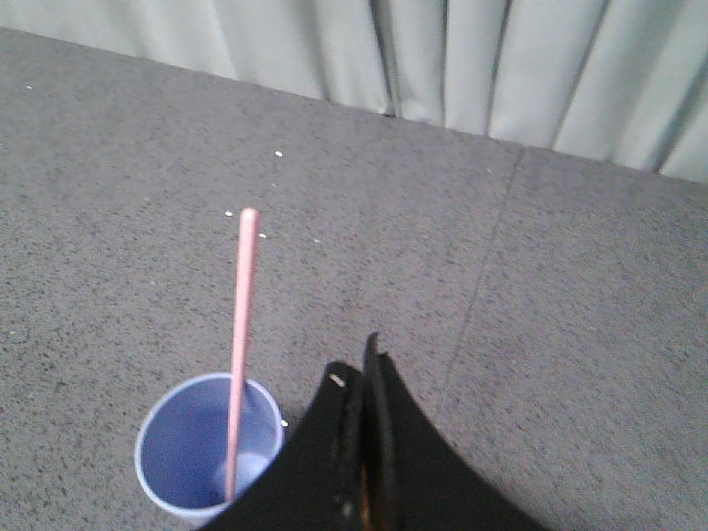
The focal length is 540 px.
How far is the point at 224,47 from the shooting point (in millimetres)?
648

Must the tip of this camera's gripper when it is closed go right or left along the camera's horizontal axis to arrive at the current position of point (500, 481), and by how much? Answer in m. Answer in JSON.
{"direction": "right", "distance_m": 0.102}

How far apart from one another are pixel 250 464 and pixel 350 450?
13.36 inches

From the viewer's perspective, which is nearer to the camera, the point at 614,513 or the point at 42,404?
the point at 614,513

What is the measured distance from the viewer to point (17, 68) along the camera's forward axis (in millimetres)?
696

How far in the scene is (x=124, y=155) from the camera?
594mm

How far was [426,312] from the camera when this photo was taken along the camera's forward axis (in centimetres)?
46.6

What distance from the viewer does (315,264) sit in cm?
50.0

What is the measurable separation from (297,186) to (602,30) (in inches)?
12.26

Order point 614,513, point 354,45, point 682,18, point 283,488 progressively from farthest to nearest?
point 354,45, point 682,18, point 614,513, point 283,488

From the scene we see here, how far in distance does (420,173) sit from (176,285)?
0.881ft

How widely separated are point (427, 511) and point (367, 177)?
1.690ft

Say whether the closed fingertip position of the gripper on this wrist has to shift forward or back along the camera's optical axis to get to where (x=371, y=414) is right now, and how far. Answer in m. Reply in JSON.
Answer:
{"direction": "back", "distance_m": 0.024}

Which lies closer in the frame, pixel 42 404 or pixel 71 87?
pixel 42 404

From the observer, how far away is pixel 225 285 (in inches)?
19.19

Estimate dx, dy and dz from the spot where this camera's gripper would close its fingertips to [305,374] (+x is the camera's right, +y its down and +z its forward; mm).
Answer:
(-38, 65, 317)

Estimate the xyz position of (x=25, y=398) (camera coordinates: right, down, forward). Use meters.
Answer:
(-0.252, 0.113, 0.427)

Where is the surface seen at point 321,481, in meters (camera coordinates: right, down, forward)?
(-0.004, 0.030, 0.071)

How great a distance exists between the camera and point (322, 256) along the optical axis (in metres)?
0.51

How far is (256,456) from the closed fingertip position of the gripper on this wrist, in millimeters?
307

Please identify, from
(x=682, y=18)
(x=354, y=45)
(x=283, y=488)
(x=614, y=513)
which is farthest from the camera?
(x=354, y=45)

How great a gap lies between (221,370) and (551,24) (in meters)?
0.41

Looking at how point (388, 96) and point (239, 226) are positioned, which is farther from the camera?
point (388, 96)

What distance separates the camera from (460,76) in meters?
0.56

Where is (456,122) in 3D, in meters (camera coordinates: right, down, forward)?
(0.117, -0.144, 0.604)

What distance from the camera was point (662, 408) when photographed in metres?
0.41

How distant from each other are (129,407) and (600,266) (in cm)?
41.4
